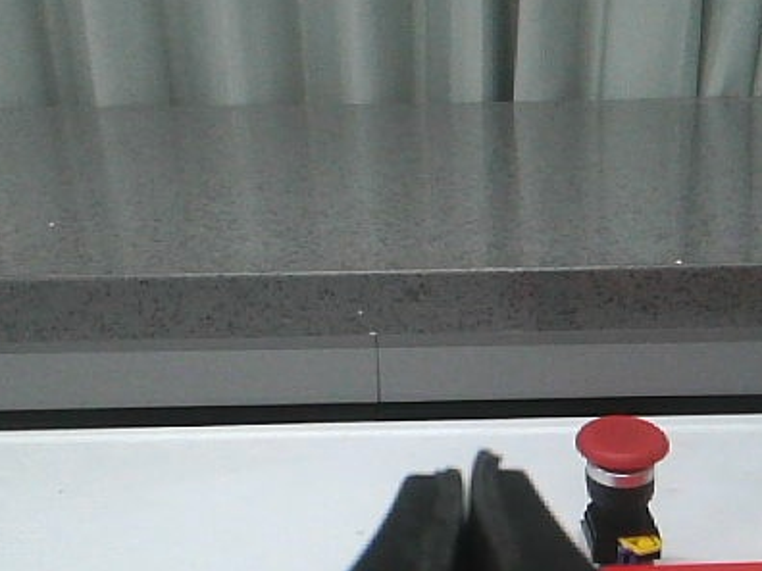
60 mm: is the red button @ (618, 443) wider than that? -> Nope.
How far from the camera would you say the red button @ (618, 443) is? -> About 0.393 m.
